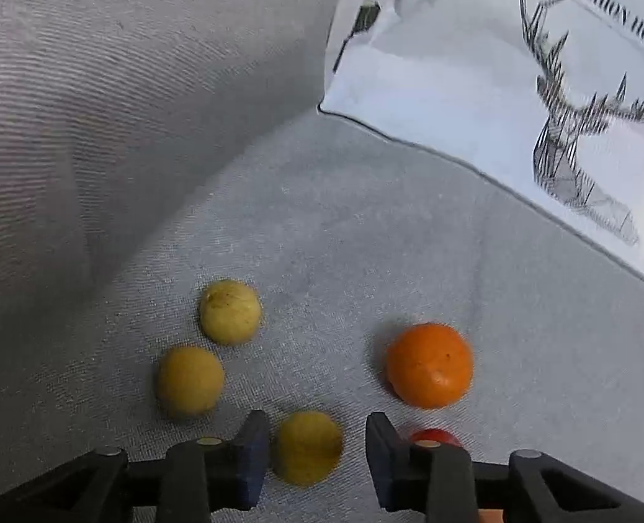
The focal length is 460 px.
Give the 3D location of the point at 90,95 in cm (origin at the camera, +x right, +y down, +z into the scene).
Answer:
(-5.4, -4.1, 9.4)

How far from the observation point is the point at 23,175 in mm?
84

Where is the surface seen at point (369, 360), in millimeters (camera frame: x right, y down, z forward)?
(23, 47, 217)

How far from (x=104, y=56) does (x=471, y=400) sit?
0.707ft

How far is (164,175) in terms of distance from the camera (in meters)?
0.160

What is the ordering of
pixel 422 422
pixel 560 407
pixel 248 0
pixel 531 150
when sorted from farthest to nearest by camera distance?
pixel 531 150 > pixel 560 407 > pixel 422 422 > pixel 248 0

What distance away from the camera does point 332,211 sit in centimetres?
26.4

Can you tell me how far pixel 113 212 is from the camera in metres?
0.136

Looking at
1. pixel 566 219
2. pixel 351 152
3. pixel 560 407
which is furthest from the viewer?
pixel 566 219

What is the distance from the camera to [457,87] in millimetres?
367

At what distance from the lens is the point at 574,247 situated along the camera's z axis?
1.031 feet

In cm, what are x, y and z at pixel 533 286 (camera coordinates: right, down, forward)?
(13.7, 1.4, 27.7)

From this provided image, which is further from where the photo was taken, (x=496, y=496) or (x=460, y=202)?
(x=460, y=202)

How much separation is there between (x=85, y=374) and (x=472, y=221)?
0.242 m

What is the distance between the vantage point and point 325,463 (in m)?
0.164

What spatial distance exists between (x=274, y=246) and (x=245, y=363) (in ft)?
0.216

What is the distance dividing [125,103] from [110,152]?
0.047ft

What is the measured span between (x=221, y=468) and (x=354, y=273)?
162mm

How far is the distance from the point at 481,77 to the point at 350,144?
0.160 m

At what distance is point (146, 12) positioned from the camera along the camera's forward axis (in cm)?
10.7

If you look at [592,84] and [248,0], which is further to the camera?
[592,84]

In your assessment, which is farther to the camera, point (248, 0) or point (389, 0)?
point (389, 0)

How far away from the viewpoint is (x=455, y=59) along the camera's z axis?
36.3cm
